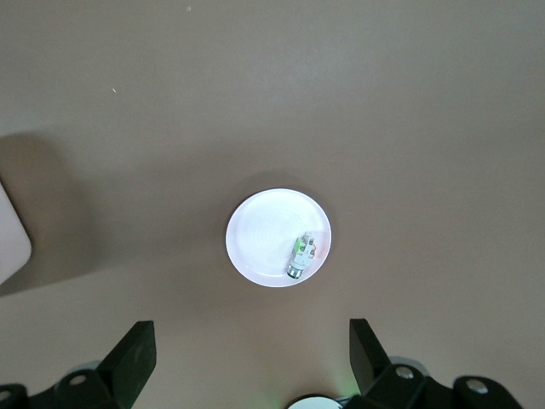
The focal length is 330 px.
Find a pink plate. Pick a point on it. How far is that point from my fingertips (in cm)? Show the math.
Where the fingertips would meet: at (252, 325), depth ≈ 16.4 cm
Pink plate: at (278, 237), depth ≈ 58.8 cm
Forward = object depth − fingertip depth = 58.8 − 16.4 = 42.4 cm
Right of the fingertips ≈ 1.9 cm
Down from the fingertips ≈ -0.4 cm
Straight-line distance = √(forward² + right² + down²) = √(42.4² + 1.9² + (-0.4)²) = 42.4 cm
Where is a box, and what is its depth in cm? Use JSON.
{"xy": [10, 234], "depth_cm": 50.5}
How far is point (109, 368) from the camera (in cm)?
11.3
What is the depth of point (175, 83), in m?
0.507
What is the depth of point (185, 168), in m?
0.546
